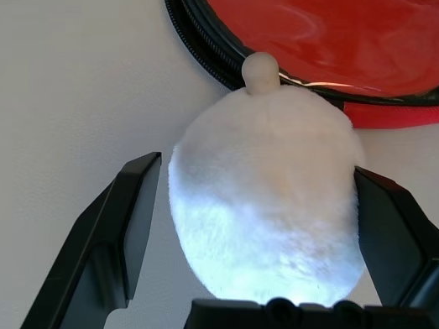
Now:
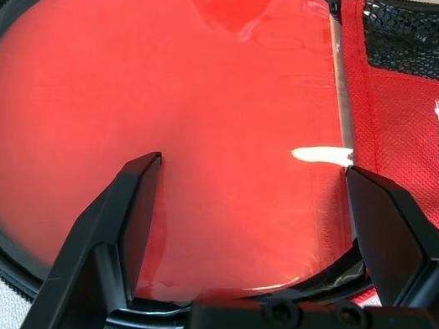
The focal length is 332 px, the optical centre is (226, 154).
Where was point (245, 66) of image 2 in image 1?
out of view
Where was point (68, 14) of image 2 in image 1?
out of view
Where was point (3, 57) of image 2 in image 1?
out of view
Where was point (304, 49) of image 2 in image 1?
out of view
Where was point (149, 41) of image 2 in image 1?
out of view
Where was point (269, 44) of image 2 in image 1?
out of view
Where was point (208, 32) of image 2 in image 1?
out of view
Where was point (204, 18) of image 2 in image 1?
out of view
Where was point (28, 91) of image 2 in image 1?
out of view
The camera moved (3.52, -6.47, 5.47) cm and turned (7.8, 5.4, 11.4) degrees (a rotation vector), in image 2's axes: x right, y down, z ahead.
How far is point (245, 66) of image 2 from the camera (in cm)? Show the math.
In image 1: out of view, so can't triangulate
Depth by eye ≈ 15.4 cm
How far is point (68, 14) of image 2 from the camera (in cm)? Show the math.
In image 1: out of view, so can't triangulate
Depth by eye ≈ 15.8 cm
